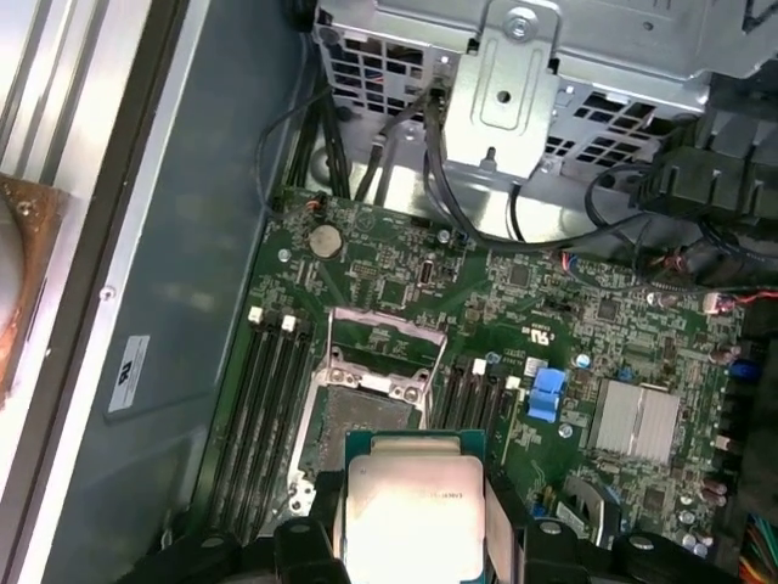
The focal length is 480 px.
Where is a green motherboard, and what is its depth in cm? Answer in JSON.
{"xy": [508, 313], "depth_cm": 30.0}
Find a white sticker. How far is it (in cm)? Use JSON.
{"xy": [123, 398], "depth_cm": 18.8}
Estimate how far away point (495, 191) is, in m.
0.321
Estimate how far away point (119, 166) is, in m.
0.154
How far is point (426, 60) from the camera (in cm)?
24.3
